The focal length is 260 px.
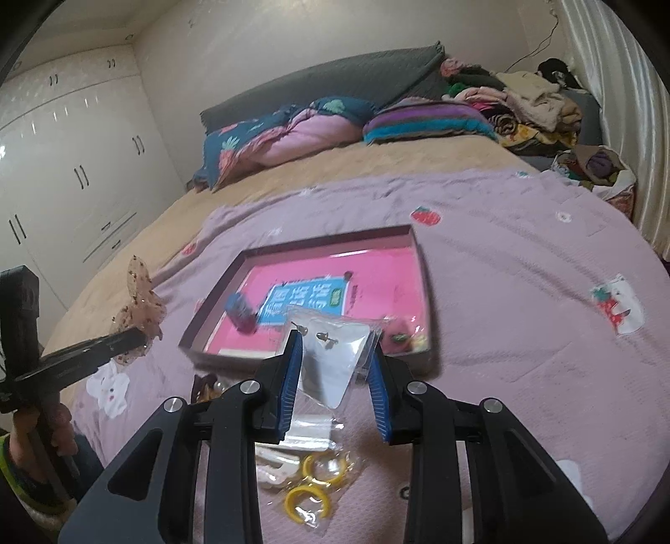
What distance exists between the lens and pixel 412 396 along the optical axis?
7.3cm

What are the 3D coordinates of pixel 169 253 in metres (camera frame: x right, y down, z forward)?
(-0.538, -0.072, 0.722)

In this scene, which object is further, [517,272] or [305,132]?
[305,132]

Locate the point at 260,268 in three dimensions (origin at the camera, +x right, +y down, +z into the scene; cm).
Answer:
(-13.3, -1.2, 46.0)

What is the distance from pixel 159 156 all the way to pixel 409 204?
9.561ft

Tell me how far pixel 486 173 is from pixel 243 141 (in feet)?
3.809

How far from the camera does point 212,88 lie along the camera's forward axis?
1.795 m

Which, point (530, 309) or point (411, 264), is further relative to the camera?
point (411, 264)

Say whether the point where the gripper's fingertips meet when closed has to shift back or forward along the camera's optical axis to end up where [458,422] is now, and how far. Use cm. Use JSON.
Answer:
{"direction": "back", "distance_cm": 6.6}

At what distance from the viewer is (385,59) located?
4.735 ft

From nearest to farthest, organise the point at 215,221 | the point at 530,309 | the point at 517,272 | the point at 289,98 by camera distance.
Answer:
the point at 530,309
the point at 517,272
the point at 215,221
the point at 289,98

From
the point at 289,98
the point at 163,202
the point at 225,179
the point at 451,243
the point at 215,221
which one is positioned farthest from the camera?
the point at 163,202

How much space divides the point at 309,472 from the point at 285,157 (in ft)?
4.395

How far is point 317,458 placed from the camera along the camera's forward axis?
0.175 meters

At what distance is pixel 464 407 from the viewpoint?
0.070 meters

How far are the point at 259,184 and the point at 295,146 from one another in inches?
13.34

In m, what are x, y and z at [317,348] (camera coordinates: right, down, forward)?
(-0.009, 0.040, 0.136)

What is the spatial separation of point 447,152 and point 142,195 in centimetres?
266.2

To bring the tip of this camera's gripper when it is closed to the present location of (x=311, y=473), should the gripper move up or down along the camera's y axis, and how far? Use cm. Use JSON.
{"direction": "down", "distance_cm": 12.6}

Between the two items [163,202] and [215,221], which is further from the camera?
[163,202]

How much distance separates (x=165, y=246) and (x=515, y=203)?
1056mm

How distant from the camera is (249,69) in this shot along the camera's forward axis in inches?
66.18

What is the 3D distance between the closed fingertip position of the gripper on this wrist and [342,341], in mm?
5

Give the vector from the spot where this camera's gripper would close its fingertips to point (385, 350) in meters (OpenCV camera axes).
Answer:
(0.050, 0.036, 0.109)

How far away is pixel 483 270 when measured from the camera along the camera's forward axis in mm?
294

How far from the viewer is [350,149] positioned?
113.3 centimetres

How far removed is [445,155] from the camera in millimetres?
744
